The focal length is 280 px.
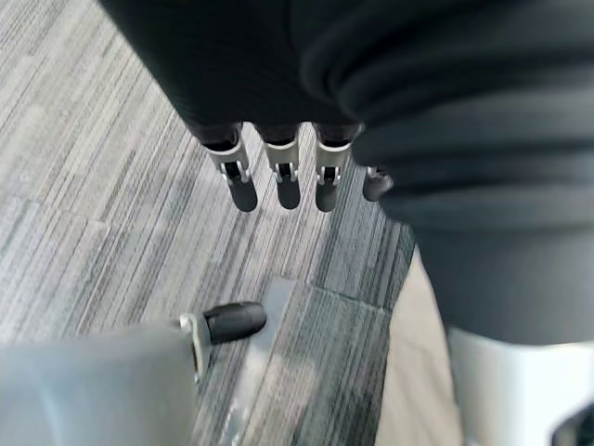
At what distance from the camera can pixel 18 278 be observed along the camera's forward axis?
0.485m

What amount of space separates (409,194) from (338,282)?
0.484 meters

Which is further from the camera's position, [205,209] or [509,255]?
[205,209]

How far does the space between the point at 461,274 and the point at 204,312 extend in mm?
474

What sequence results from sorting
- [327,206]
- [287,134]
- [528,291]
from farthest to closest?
[327,206], [287,134], [528,291]

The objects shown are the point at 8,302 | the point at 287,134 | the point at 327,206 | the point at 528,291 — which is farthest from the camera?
the point at 8,302

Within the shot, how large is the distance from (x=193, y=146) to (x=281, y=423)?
0.540 m

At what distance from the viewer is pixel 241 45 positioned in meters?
0.060

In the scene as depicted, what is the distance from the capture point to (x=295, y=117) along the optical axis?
0.084 m

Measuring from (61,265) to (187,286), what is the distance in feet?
0.727

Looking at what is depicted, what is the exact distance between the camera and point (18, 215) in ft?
1.659

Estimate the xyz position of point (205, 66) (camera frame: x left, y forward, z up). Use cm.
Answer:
(2.3, 6.6, 3.9)

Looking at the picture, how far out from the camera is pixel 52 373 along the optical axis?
145 mm

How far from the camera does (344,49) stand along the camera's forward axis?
0.054m

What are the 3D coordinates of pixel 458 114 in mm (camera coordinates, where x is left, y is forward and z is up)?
(-27, 50, 21)

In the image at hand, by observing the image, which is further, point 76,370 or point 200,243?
point 200,243

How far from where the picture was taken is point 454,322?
0.065 m

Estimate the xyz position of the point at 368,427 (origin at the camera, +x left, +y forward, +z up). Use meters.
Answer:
(-0.113, 0.493, -0.344)

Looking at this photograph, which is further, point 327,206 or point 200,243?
point 200,243

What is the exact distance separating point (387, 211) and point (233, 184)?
0.341 feet

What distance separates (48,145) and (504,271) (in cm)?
73.9

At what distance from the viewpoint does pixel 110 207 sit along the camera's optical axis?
523 millimetres

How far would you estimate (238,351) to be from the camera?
493mm
